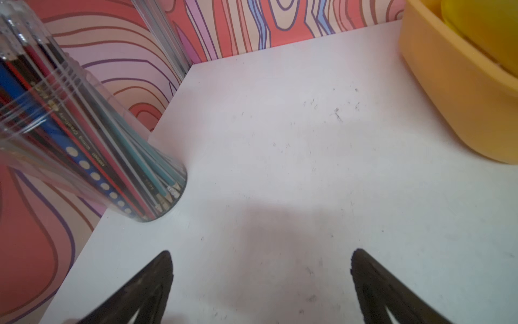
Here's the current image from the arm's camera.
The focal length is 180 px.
- Estimate the sideways and vertical offset of the shallow orange-yellow plastic storage tub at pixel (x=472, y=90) from the gripper's line of sight. A rough figure will do. Say it as you would aloud.
- one hundred sixty-one millimetres right, seventy millimetres up
- In gripper-forward terms, how far away is the shallow orange-yellow plastic storage tub from the tips? A rough figure will do. Say it as you would aloud.
- eighty-one millimetres
